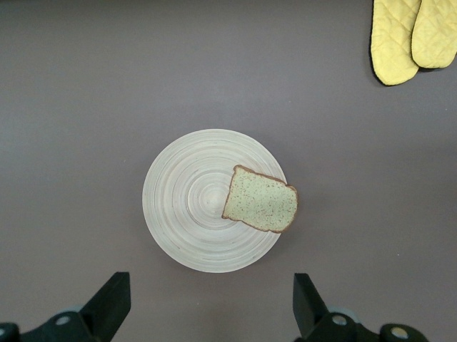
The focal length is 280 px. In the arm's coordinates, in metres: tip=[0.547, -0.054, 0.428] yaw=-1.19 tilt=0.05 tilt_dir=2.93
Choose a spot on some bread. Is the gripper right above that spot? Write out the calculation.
Bread: at (260, 201)
Spot straight below the gripper: (231, 178)
Error right in the picture ≈ 0.058 m
Error up in the picture ≈ -0.044 m
Picture right, in the arm's axes = (cos(yaw), sin(yaw)) = (cos(-1.19), sin(-1.19)) = (0.372, -0.928)
Picture up, in the arm's axes = (-sin(yaw), cos(yaw)) = (0.928, 0.372)
Move = error right * picture right + error up * picture up = 0.058 * (0.372, -0.928) + (-0.044) * (0.928, 0.372) = (-0.019, -0.070) m
Goal = tip + move = (0.547, -0.054) + (-0.019, -0.070) = (0.528, -0.124) m
Length of the move = sqrt((-0.019)^2 + (-0.070)^2) = 0.073 m
Lined up (within 0.02 m)? 0.073 >= 0.02, so no
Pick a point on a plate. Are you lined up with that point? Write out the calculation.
Plate: at (189, 176)
Spot straight below the gripper: (231, 178)
Error right in the picture ≈ -0.090 m
Error up in the picture ≈ 0.004 m
Picture right, in the arm's axes = (cos(yaw), sin(yaw)) = (cos(-1.19), sin(-1.19)) = (0.372, -0.928)
Picture up, in the arm's axes = (-sin(yaw), cos(yaw)) = (0.928, 0.372)
Move = error right * picture right + error up * picture up = -0.090 * (0.372, -0.928) + 0.004 * (0.928, 0.372) = (-0.030, 0.085) m
Goal = tip + move = (0.547, -0.054) + (-0.030, 0.085) = (0.517, 0.031) m
Length of the move = sqrt((-0.030)^2 + 0.085^2) = 0.090 m
Lined up (within 0.02 m)? 0.090 >= 0.02, so no
